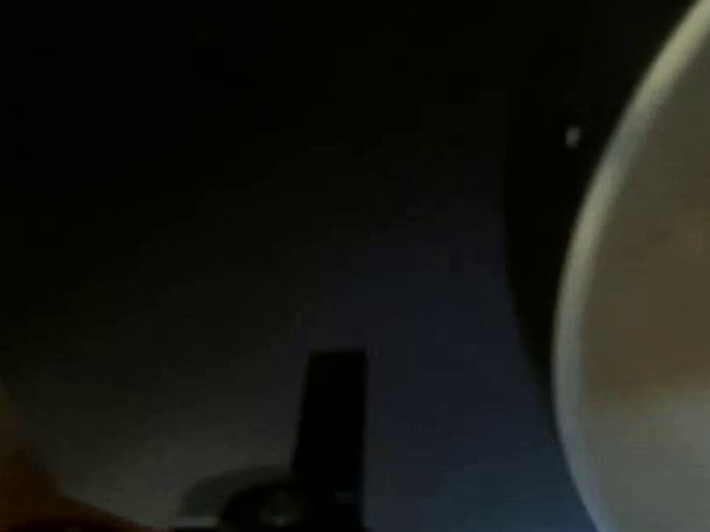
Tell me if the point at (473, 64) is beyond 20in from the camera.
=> No.
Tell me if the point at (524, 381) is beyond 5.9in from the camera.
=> Yes.
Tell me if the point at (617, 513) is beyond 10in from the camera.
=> No.
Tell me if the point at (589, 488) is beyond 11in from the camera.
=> No.
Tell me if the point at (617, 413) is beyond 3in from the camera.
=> Yes.
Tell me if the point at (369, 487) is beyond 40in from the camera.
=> No.
